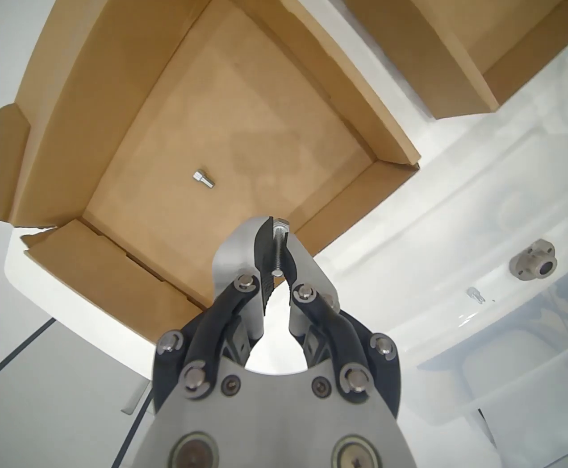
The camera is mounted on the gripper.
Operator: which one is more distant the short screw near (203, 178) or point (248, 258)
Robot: The short screw near (203, 178).
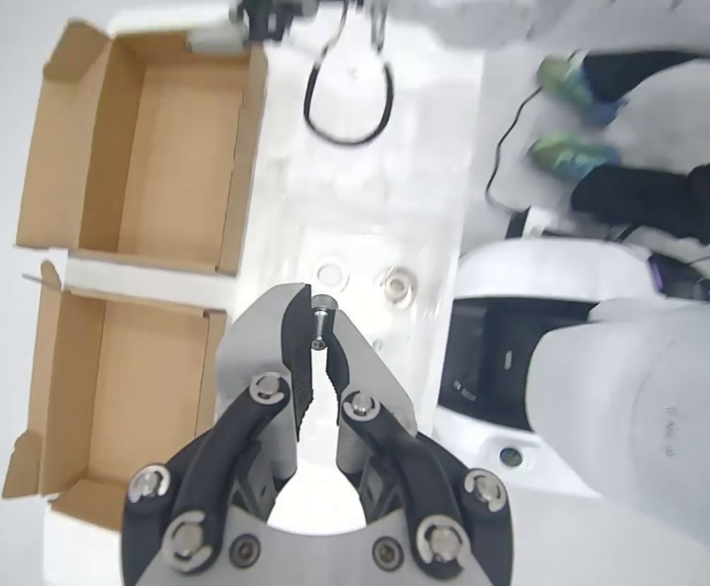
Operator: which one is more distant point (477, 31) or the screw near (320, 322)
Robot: Point (477, 31).
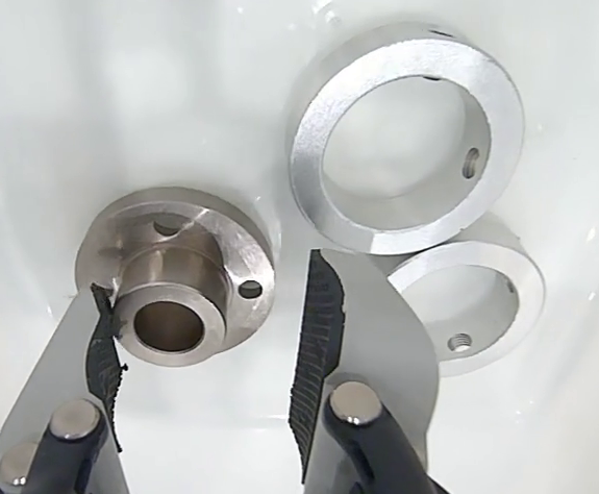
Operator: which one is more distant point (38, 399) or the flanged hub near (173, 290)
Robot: The flanged hub near (173, 290).
